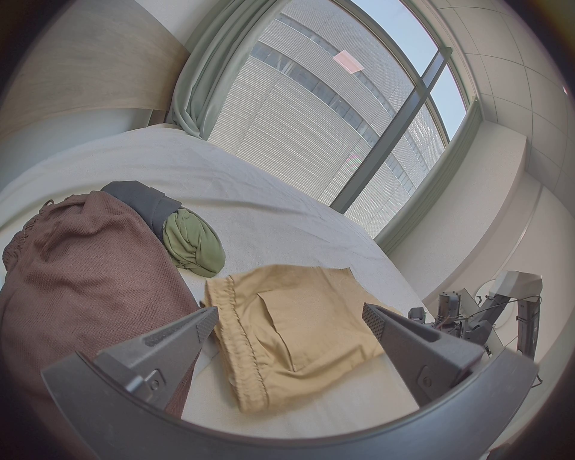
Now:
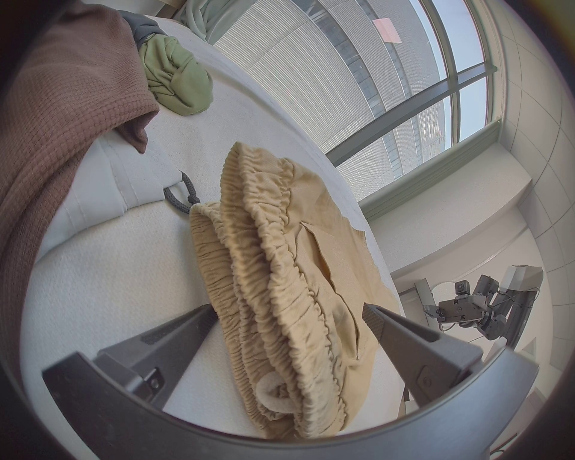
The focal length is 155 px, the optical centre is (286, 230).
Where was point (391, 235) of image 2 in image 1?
[422, 252]
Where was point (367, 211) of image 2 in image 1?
[391, 237]
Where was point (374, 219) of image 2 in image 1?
[401, 243]
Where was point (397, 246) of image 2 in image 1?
[431, 261]
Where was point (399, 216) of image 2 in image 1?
[425, 229]
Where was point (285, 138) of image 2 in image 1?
[290, 226]
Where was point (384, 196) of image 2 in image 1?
[403, 216]
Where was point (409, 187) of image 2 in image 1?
[425, 199]
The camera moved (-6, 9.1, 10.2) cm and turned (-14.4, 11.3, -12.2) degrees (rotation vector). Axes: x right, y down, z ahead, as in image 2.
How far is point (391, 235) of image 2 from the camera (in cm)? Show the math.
Same point in image 1: (422, 252)
Lens distortion: too large to triangulate
Estimated depth ≈ 177.8 cm
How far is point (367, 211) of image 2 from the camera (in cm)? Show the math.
Same point in image 1: (391, 237)
Lens distortion: too large to triangulate
Estimated depth ≈ 181.0 cm
